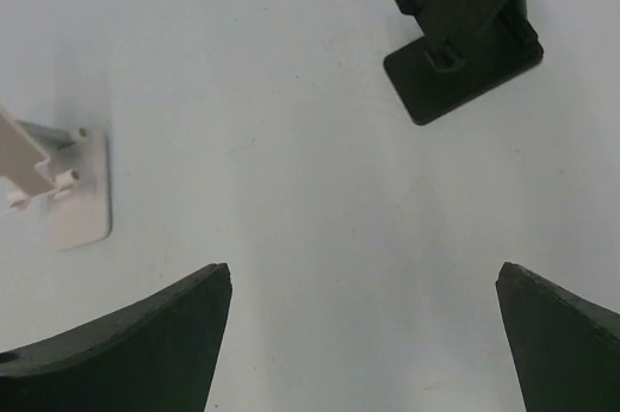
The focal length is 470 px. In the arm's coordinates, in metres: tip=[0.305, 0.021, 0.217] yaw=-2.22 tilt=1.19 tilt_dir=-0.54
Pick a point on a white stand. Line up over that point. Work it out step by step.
White stand: pixel (63, 183)
Where the gripper would land: (441, 322)
Error right in the picture: about -0.307 m
Error up in the picture: about 0.118 m
Picture right, in the arm's axes = (cos(yaw), sin(yaw)) = (cos(-2.22), sin(-2.22)) = (-0.605, -0.797)
Picture up, in the arm's axes = (-sin(yaw), cos(yaw)) = (0.797, -0.605)
Move = error right * picture right + error up * picture up = -0.307 * (-0.605, -0.797) + 0.118 * (0.797, -0.605) = (0.280, 0.173) m
Target = tip + move = (0.305, 0.021) + (0.280, 0.173) = (0.585, 0.194) m
Distance to move = sqrt(0.280^2 + 0.173^2) = 0.329 m
Lined up to begin with (within 0.02 m)? 0.329 >= 0.02, so no
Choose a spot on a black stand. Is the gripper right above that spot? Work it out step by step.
Black stand: pixel (497, 33)
Where the gripper would land: (441, 322)
Error right in the picture: about 0.059 m
Error up in the picture: about 0.225 m
Picture right, in the arm's axes = (cos(yaw), sin(yaw)) = (cos(-2.22), sin(-2.22)) = (-0.605, -0.797)
Picture up, in the arm's axes = (-sin(yaw), cos(yaw)) = (0.797, -0.605)
Move = error right * picture right + error up * picture up = 0.059 * (-0.605, -0.797) + 0.225 * (0.797, -0.605) = (0.144, -0.183) m
Target = tip + move = (0.305, 0.021) + (0.144, -0.183) = (0.449, -0.162) m
Distance to move = sqrt(0.144^2 + (-0.183)^2) = 0.233 m
Lined up (within 0.02 m)? 0.233 >= 0.02, so no
